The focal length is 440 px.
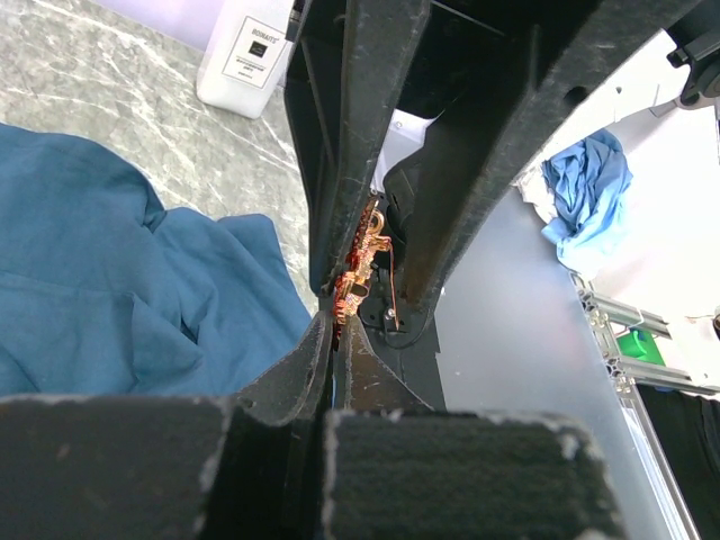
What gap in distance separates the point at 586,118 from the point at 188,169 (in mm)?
367

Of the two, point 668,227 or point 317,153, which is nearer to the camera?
point 317,153

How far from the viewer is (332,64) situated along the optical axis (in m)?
0.133

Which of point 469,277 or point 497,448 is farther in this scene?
point 469,277

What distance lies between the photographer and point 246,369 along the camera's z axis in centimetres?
36.6

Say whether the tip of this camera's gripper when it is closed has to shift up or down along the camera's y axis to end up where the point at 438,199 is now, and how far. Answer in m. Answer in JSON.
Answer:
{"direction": "up", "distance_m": 0.042}

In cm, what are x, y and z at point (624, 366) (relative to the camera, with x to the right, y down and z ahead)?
(44.2, 15.5, 72.3)

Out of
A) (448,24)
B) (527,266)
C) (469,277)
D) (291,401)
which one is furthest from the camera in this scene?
(527,266)

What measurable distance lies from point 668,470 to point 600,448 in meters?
0.171

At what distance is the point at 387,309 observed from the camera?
48.0 centimetres

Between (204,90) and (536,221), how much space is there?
0.622m

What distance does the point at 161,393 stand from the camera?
11.20 inches

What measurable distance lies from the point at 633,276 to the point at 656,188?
1.423 feet

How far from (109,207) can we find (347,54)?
32.2 cm

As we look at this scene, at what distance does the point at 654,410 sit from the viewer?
80.1 centimetres

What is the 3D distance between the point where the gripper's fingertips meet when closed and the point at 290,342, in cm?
26.2

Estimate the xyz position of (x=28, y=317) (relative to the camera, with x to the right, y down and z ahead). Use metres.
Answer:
(-0.224, 0.031, 0.296)

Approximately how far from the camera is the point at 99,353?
30.9 cm

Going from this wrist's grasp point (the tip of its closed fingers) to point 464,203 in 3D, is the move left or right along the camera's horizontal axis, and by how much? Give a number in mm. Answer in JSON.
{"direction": "right", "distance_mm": 37}

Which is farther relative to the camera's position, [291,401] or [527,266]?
[527,266]

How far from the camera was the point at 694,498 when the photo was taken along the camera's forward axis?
739mm

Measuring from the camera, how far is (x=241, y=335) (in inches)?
14.84

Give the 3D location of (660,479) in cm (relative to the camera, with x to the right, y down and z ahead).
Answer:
(44.7, 30.6, 64.4)

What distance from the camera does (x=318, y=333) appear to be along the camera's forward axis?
0.121m

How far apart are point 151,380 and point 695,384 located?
0.951 meters

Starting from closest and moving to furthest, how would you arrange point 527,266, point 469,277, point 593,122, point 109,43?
point 593,122, point 109,43, point 469,277, point 527,266

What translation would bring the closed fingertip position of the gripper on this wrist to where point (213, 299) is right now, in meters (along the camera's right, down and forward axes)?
(-0.113, 0.004, 0.211)
